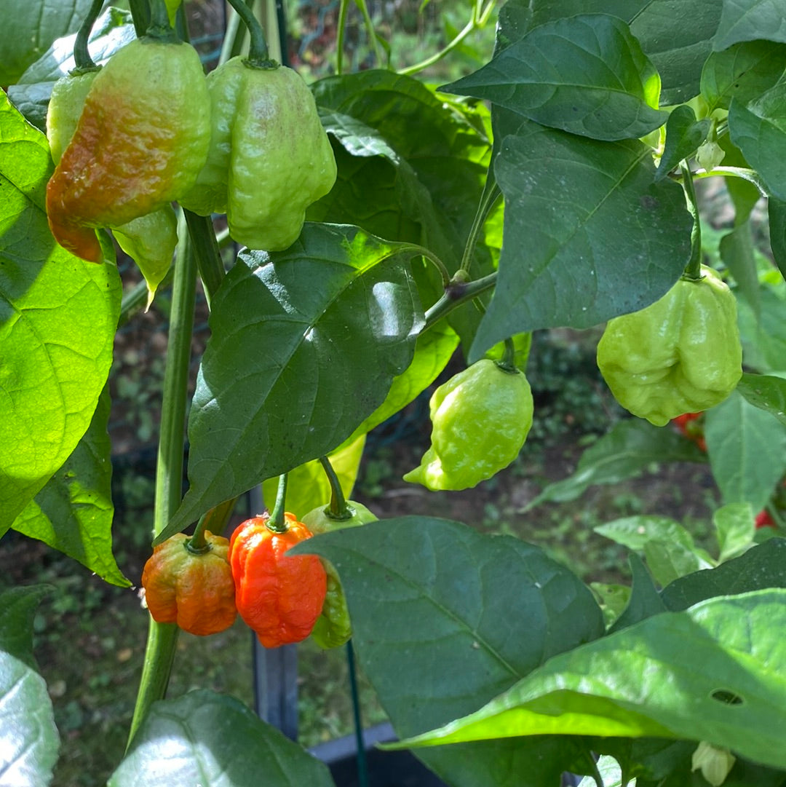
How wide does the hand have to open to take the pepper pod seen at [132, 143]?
About 34 millimetres

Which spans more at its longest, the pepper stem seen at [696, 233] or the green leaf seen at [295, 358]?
The green leaf

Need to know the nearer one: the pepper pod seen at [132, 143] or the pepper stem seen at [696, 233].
The pepper pod

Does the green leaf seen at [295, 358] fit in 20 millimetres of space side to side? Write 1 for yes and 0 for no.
0

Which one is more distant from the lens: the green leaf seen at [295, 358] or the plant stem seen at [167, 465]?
The plant stem

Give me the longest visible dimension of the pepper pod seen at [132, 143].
About 54 millimetres

